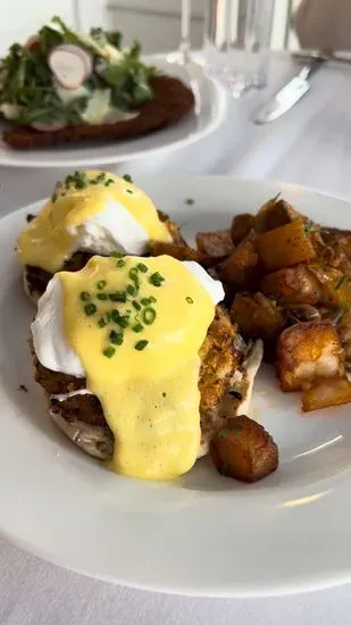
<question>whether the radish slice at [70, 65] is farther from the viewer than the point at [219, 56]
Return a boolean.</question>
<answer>false</answer>
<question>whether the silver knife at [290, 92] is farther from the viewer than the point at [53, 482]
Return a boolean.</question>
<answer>true</answer>
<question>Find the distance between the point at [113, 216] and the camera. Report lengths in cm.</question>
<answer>62.0 cm</answer>
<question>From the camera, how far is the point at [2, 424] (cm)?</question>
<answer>52.9 cm</answer>
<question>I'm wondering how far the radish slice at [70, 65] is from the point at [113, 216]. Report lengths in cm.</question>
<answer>21.1 cm</answer>
